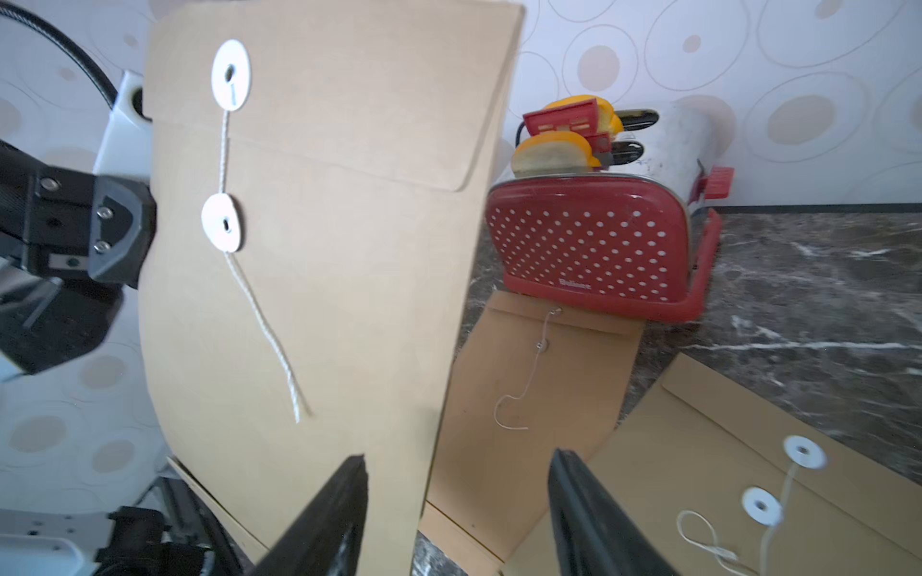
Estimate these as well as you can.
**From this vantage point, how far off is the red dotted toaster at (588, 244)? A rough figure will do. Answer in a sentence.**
The red dotted toaster at (588, 244) sits 375 mm from the camera.

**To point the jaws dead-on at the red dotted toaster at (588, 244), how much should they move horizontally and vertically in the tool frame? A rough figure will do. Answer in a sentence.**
Aligning the claw with the red dotted toaster at (588, 244) in gripper coordinates takes 147 mm to the right and 38 mm down.

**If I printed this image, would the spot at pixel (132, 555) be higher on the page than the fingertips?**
No.

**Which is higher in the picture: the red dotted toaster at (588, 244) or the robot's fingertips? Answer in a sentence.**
The red dotted toaster at (588, 244) is higher in the picture.

